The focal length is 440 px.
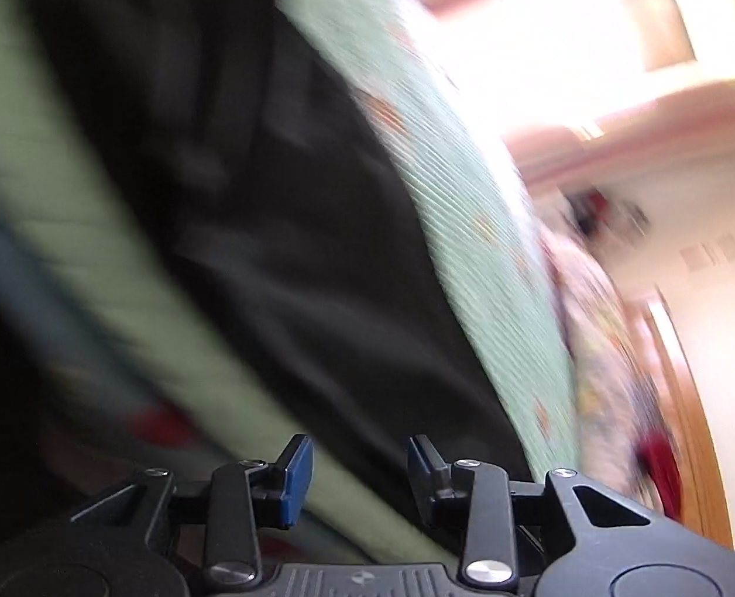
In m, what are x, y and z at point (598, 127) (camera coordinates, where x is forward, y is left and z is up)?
(2.171, -1.344, 1.032)

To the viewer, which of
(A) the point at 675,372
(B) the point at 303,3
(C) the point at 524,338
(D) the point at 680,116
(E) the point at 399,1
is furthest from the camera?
(D) the point at 680,116

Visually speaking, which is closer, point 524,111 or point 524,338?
point 524,338

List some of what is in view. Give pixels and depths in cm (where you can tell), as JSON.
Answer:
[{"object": "black garment", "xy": [251, 183]}, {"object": "wooden chair", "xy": [696, 405], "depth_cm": 136.0}, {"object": "mint green quilt", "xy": [480, 265]}]

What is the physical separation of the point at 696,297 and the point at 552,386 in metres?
1.617

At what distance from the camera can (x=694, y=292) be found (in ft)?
6.047

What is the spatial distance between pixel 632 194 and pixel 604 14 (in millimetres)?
1141

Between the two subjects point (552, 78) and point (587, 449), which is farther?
point (552, 78)

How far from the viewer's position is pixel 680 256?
6.744 feet

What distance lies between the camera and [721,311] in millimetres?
1664

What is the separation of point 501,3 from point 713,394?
2205mm

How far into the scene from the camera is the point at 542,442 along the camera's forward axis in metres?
0.667

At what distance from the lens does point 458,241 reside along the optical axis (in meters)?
0.552

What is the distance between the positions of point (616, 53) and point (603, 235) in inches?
45.85

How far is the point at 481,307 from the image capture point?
557 millimetres

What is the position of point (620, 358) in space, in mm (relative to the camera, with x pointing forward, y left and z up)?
(1287, -853, -183)

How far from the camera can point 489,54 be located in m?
2.124

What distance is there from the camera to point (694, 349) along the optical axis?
1.644m
